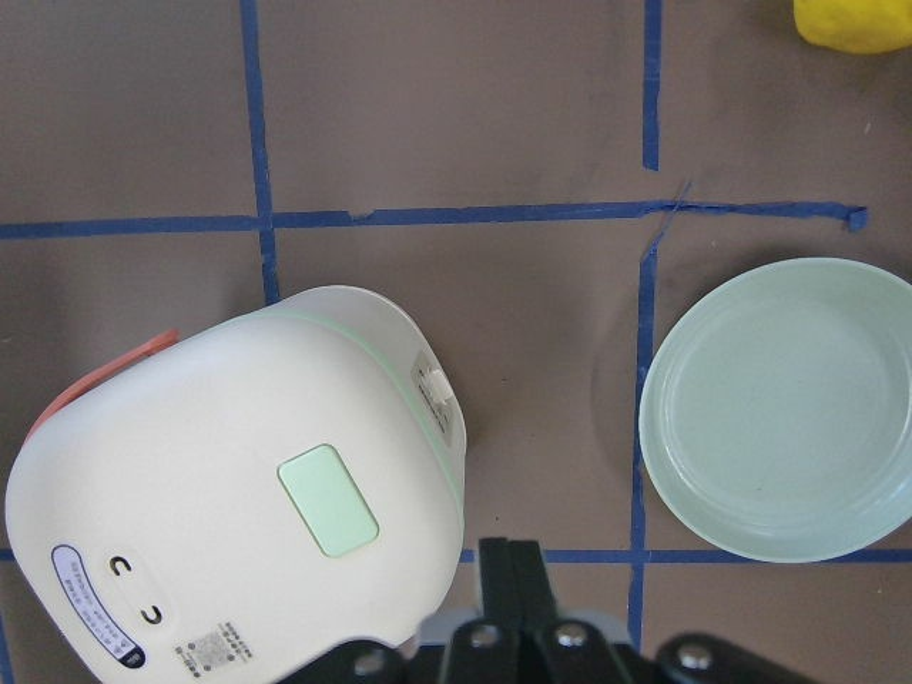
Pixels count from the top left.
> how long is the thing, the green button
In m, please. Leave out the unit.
0.044
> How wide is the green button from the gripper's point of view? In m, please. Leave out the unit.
0.025
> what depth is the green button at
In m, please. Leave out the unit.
0.260
